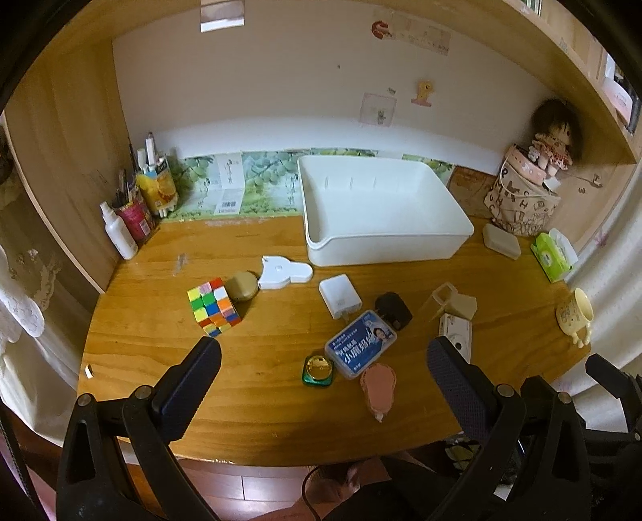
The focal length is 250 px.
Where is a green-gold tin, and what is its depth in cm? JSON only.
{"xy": [318, 371], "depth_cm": 27.8}
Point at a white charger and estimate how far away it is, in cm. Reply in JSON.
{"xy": [339, 296], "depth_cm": 35.8}
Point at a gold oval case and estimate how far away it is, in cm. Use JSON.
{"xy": [242, 285], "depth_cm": 36.4}
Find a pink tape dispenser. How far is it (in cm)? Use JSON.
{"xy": [378, 387], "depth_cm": 28.9}
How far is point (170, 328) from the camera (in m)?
0.33
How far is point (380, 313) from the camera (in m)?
0.37
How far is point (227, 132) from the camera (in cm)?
42.9
